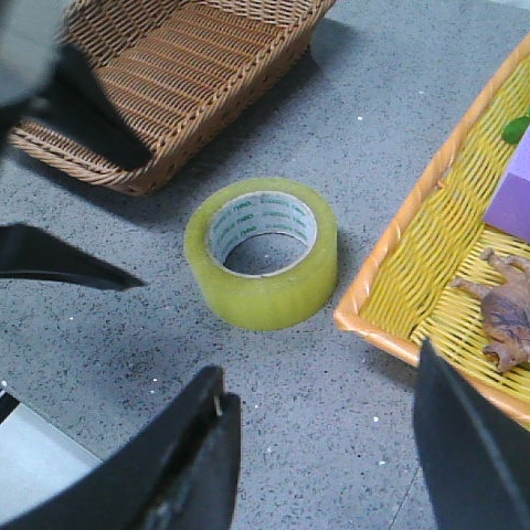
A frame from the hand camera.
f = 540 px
Putting the toy lion and the tape in a lunchbox without changing their sideways order in the image, on which side does the tape end up: right or left?
left
If the image's left-right axis were kept as is, which side of the tape would the toy lion be on: right or left?
right
